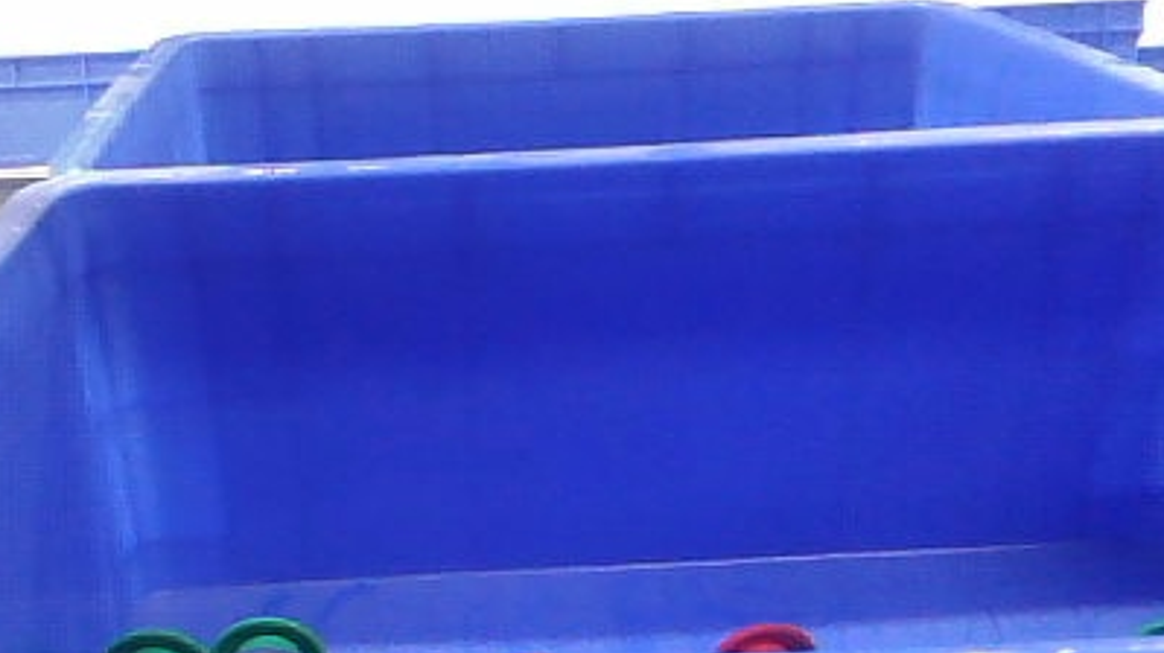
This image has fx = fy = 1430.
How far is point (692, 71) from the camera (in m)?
0.792
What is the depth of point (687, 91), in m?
0.796
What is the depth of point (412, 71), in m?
0.786
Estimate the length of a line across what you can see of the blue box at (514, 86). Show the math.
Real size: about 43.1 cm
Edges: (98, 105), (1112, 60)
Size in the image = sqrt((1112 - 98)^2 + (105 - 60)^2) = 1015 px
